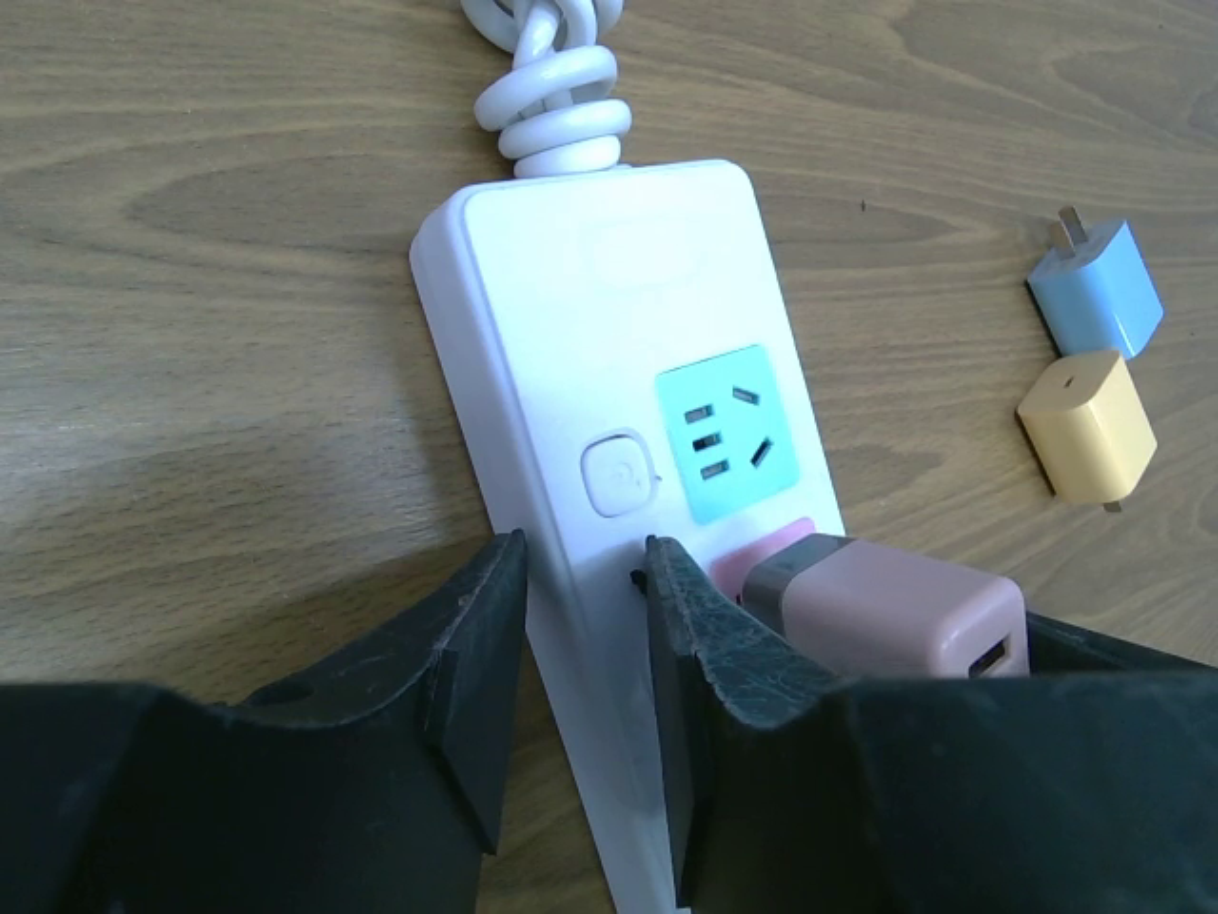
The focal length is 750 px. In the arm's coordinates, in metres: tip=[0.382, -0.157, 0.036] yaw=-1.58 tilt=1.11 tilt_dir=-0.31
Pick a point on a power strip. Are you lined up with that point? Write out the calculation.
Power strip: pixel (606, 315)
Going straight down, the gripper lands at: (585, 548)
Error right in the image ≈ 0.001 m
Error up in the image ≈ 0.046 m
Image right, in the arm's axes = (cos(yaw), sin(yaw)) = (cos(-1.58), sin(-1.58)) = (-0.009, -1.000)
Image up, in the arm's axes = (-sin(yaw), cos(yaw)) = (1.000, -0.009)
Move = error right × image right + error up × image up = 0.001 × (-0.009, -1.000) + 0.046 × (1.000, -0.009) = (0.046, -0.001) m
Goal = tip + move = (0.382, -0.157) + (0.046, -0.001) = (0.428, -0.158) m
Distance to move = √(0.046² + (-0.001)²) = 0.046 m
Lined up (within 0.02 m)? 0.046 ≥ 0.02, so no
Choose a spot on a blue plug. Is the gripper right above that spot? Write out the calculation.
Blue plug: pixel (1093, 286)
Going straight down, the gripper lands at: (585, 548)
Error right in the image ≈ 0.212 m
Error up in the image ≈ 0.097 m
Image right, in the arm's axes = (cos(yaw), sin(yaw)) = (cos(-1.58), sin(-1.58)) = (-0.009, -1.000)
Image up, in the arm's axes = (-sin(yaw), cos(yaw)) = (1.000, -0.009)
Move = error right × image right + error up × image up = 0.212 × (-0.009, -1.000) + 0.097 × (1.000, -0.009) = (0.095, -0.213) m
Goal = tip + move = (0.382, -0.157) + (0.095, -0.213) = (0.477, -0.370) m
Distance to move = √(0.095² + (-0.213)²) = 0.233 m
Lined up (within 0.02 m)? 0.233 ≥ 0.02, so no
